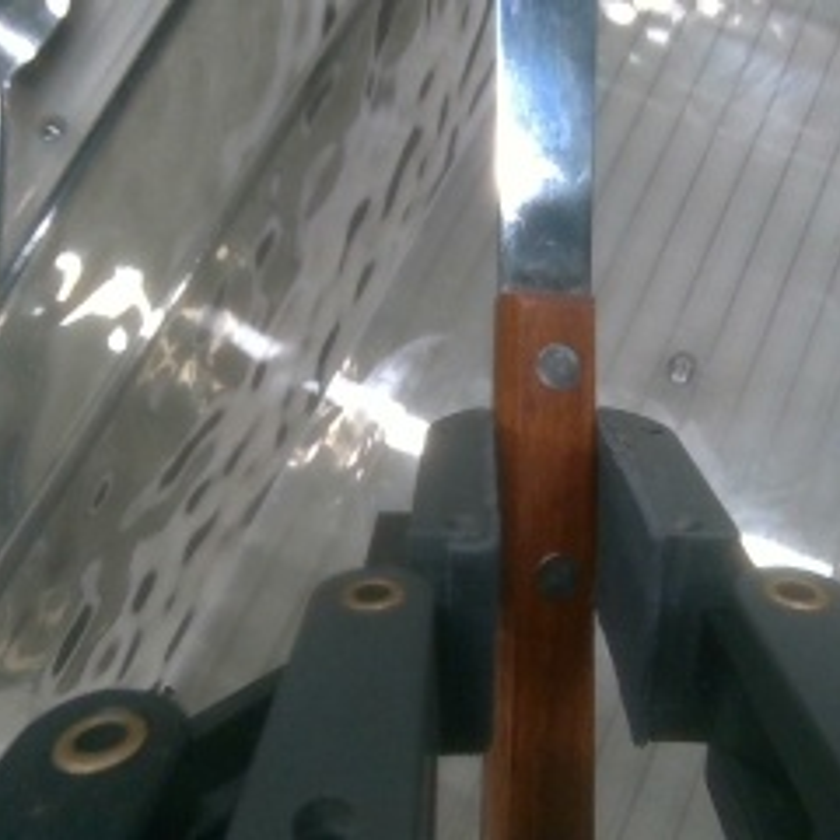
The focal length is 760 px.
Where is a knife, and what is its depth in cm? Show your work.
Location: (544, 330)
Opposite edges: (495, 419), (593, 420)
Span in the image = √((593 − 495)² + (420 − 419)²) = 98 px
Actual span ≈ 1.1 cm
Depth = focal length × actual span ÷ span in the image = 760 × 1.1 ÷ 98 = 8.5 cm
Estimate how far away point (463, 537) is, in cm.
6.7
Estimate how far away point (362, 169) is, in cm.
14.7
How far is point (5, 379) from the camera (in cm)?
11.4
